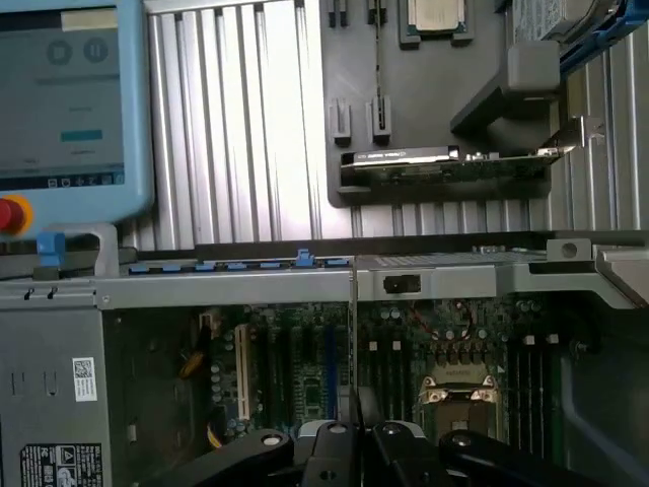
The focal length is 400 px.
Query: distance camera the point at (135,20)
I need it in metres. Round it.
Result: 0.36
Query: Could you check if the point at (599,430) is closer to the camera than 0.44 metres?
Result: Yes
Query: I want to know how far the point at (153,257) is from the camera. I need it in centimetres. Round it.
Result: 39
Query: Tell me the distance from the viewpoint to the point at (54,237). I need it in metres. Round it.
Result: 0.23
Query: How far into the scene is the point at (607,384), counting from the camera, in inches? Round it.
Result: 12
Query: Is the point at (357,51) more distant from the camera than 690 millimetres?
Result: No
